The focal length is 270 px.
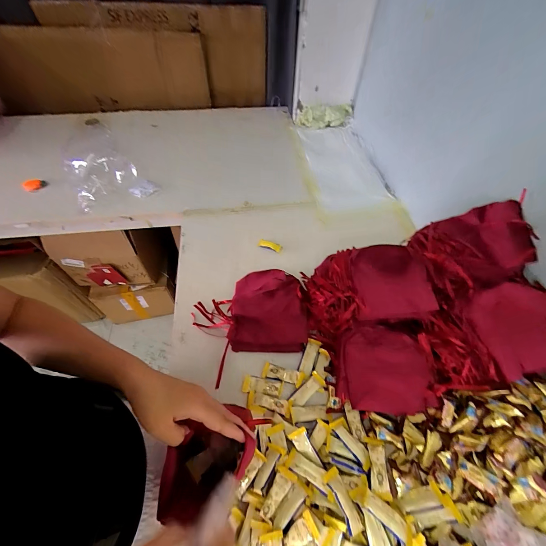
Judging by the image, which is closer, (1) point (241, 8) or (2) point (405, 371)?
(2) point (405, 371)

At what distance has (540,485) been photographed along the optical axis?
1.330ft

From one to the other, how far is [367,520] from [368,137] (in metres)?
1.228

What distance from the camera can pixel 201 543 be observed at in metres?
0.222

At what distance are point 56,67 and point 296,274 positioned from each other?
4.315ft

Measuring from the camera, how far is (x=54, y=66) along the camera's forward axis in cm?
107.8

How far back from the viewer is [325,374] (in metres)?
0.534

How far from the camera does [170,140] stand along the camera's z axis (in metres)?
1.090

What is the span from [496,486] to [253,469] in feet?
1.240

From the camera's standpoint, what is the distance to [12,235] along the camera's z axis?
0.790 meters

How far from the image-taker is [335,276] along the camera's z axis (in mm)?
546

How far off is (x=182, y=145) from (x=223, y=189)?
0.841 feet

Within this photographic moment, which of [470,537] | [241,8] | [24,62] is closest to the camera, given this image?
[470,537]

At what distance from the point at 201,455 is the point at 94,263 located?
0.927m

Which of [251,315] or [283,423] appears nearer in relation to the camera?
[283,423]

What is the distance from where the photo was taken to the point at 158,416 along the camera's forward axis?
0.289 m

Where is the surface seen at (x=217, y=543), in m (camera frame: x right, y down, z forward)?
(-0.046, 0.223, 0.219)

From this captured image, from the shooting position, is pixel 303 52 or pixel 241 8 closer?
pixel 241 8

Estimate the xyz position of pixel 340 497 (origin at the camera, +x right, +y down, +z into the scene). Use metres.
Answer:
(0.099, 0.331, 0.393)

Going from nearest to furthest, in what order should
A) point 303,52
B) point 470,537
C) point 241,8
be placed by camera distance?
1. point 470,537
2. point 241,8
3. point 303,52

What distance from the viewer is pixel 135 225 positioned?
0.828 metres

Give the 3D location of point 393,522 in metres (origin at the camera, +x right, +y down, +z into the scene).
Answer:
(0.169, 0.350, 0.373)

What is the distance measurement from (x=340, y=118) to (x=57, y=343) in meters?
1.188
